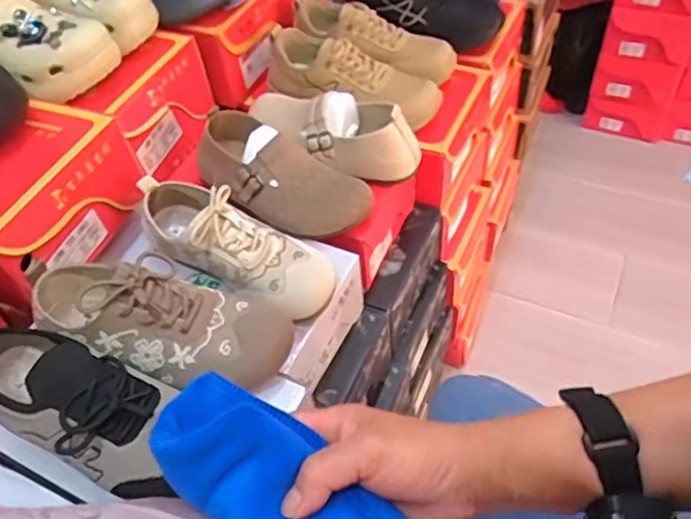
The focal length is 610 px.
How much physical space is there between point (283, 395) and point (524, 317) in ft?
2.63

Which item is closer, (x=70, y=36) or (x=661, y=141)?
(x=70, y=36)

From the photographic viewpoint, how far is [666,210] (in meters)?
1.39

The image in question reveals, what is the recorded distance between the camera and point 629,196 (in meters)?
1.44

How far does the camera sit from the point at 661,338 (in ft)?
3.89

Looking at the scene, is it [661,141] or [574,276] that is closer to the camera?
[574,276]

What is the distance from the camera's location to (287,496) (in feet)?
1.06

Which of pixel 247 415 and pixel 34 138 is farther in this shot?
pixel 34 138

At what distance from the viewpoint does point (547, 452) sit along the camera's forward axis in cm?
33.2

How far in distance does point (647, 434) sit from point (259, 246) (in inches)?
14.86

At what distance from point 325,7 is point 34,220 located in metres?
0.49

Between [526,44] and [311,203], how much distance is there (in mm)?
613

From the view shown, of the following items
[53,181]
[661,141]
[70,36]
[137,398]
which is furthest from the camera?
[661,141]

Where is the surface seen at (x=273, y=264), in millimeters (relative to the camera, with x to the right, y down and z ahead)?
(-70, 5, 595)

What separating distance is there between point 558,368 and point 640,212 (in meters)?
0.46

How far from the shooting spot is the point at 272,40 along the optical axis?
2.571 ft

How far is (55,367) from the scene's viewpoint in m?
0.46

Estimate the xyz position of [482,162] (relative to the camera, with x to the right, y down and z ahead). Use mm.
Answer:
(221, -157, 992)

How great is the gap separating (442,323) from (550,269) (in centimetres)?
41.6

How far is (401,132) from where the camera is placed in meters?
0.70

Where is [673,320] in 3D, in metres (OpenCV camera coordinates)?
(0.650, 0.120, 1.219)

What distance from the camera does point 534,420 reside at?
344 millimetres

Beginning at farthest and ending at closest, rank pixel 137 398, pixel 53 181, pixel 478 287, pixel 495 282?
pixel 495 282 > pixel 478 287 > pixel 53 181 > pixel 137 398
